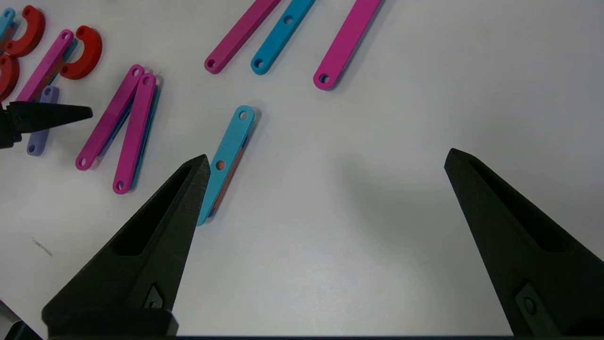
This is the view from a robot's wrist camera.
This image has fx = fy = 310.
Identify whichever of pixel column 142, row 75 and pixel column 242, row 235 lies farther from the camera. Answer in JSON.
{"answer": "pixel column 142, row 75"}
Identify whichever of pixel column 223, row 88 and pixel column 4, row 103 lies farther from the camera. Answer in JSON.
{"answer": "pixel column 4, row 103"}
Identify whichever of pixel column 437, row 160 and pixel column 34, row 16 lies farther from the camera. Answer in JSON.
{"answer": "pixel column 34, row 16"}
